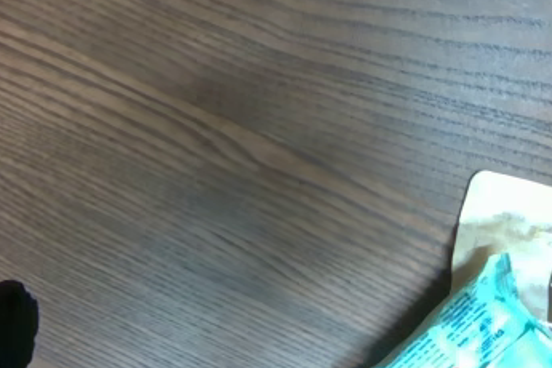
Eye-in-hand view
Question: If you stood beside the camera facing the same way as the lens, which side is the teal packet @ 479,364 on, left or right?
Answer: right

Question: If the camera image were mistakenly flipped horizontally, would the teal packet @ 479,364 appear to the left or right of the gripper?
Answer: left

